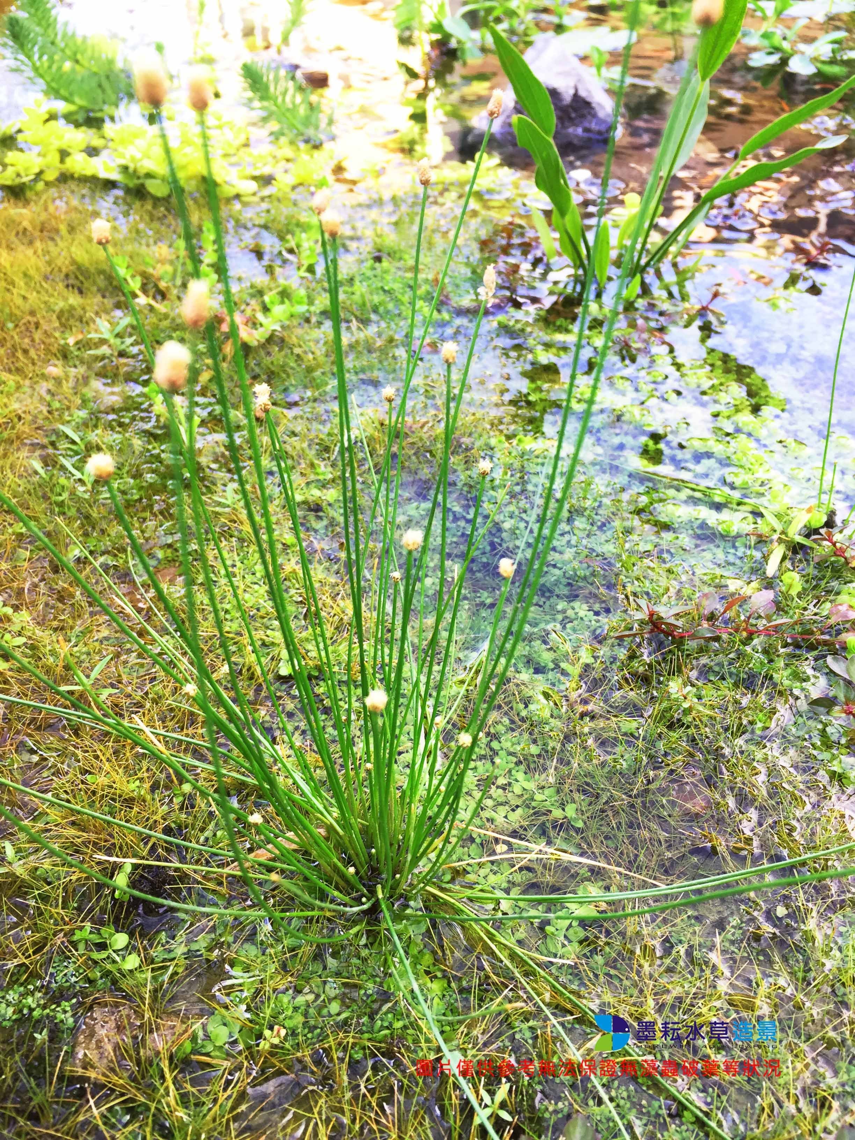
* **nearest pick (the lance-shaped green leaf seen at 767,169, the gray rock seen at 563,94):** lance-shaped green leaf
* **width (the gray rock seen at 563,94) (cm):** 11
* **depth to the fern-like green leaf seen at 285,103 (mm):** 933
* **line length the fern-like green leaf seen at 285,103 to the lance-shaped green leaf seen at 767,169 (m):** 0.51
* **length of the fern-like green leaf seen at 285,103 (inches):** 4
